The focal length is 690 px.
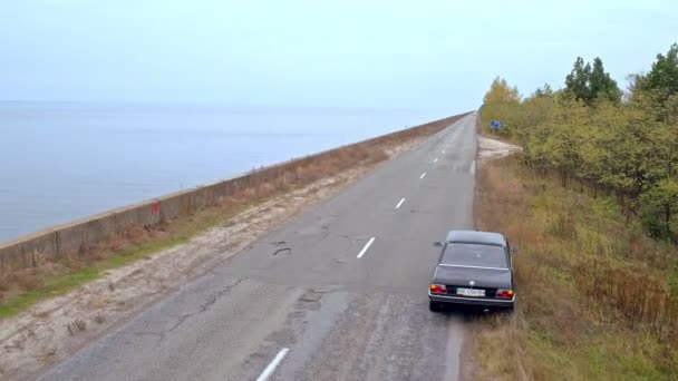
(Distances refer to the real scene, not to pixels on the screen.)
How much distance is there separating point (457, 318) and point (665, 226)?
16.4 m

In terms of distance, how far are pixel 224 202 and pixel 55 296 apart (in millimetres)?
11107

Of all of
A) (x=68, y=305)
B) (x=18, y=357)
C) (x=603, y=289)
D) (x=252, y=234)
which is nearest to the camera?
(x=18, y=357)

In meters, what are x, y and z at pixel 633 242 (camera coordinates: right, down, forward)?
(9.88, 1.74, 23.00)

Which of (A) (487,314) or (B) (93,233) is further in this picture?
(B) (93,233)

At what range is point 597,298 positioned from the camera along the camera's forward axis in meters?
13.9

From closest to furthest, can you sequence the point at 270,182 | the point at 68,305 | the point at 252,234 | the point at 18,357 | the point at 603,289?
the point at 18,357 → the point at 68,305 → the point at 603,289 → the point at 252,234 → the point at 270,182

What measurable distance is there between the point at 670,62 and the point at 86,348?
137 feet

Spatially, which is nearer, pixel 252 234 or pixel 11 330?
pixel 11 330

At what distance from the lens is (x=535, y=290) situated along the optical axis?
13.3 metres

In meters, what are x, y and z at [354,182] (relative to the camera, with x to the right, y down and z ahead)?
(0.71, -0.39, 32.19)

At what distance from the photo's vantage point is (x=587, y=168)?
98.6 feet

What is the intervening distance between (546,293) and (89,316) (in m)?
8.28

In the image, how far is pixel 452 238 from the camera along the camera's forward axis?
522 inches

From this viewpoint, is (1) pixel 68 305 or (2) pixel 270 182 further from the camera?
(2) pixel 270 182

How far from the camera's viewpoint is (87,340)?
32.7 feet

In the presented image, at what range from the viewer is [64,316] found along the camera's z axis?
1091cm

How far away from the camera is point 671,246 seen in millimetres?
23984

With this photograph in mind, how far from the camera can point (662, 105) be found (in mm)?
30391

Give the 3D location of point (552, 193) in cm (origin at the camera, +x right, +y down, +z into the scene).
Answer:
(971, 13, 3122)

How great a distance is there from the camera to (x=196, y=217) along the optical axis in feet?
66.0

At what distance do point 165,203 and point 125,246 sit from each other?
3374 mm

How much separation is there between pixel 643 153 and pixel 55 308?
21.2m
